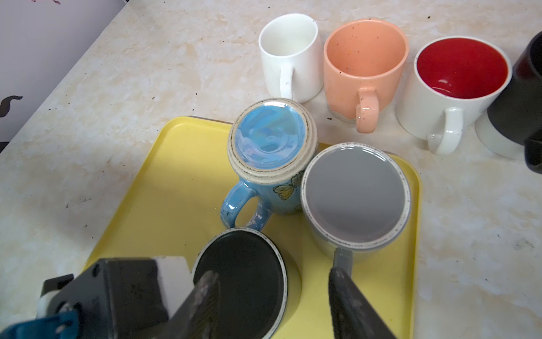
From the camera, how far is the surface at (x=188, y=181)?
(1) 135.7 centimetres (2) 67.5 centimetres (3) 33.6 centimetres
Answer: 3
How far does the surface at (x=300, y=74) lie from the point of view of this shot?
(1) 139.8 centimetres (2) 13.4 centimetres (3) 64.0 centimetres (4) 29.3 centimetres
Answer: 4
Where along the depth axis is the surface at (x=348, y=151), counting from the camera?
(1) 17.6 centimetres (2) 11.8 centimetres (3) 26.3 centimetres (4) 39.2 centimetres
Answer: 1
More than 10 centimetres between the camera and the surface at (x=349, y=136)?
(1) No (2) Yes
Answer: 2
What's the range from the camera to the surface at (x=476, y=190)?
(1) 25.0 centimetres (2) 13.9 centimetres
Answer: 1
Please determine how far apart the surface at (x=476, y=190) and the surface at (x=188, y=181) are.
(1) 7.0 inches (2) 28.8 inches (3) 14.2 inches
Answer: 3
